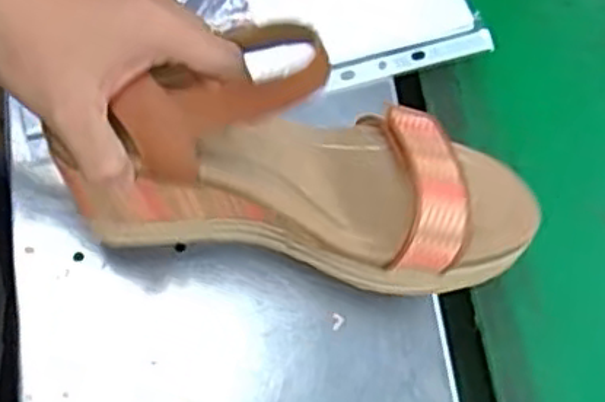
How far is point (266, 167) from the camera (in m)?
0.38
